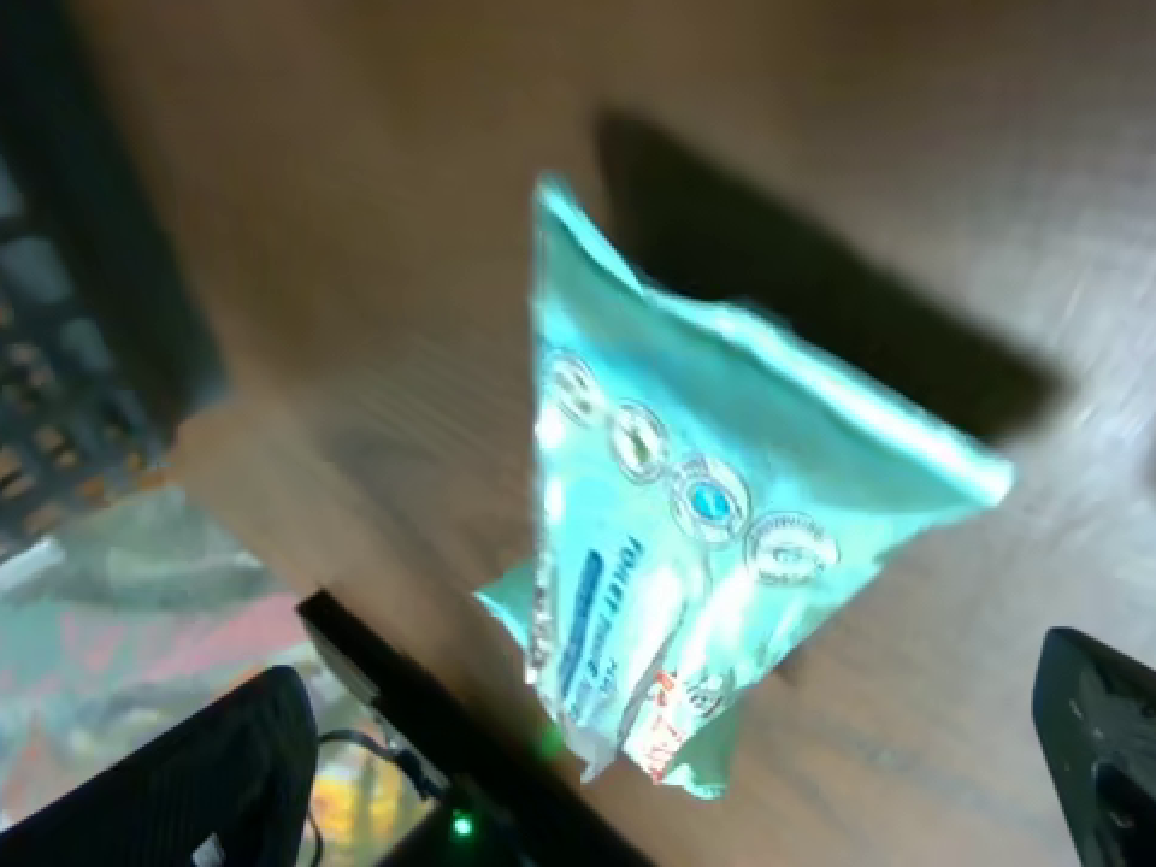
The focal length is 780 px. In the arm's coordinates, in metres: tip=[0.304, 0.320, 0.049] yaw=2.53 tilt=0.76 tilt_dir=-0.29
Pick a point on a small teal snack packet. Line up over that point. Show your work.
Small teal snack packet: at (745, 470)
Going straight down, the gripper lands at: (802, 567)
Error right in the image ≈ -0.012 m
Error up in the image ≈ 0.011 m
Image right, in the arm's axes = (cos(yaw), sin(yaw)) = (cos(2.53), sin(2.53)) = (-0.819, 0.574)
Image up, in the arm's axes = (-sin(yaw), cos(yaw)) = (-0.574, -0.819)
Move = error right × image right + error up × image up = -0.012 × (-0.819, 0.574) + 0.011 × (-0.574, -0.819) = (0.004, -0.016) m
Target = tip + move = (0.304, 0.320) + (0.004, -0.016) = (0.308, 0.304) m
Distance to move = √(0.004² + (-0.016)²) = 0.016 m
Lined up to begin with (within 0.02 m)? 0.016 < 0.02, so yes
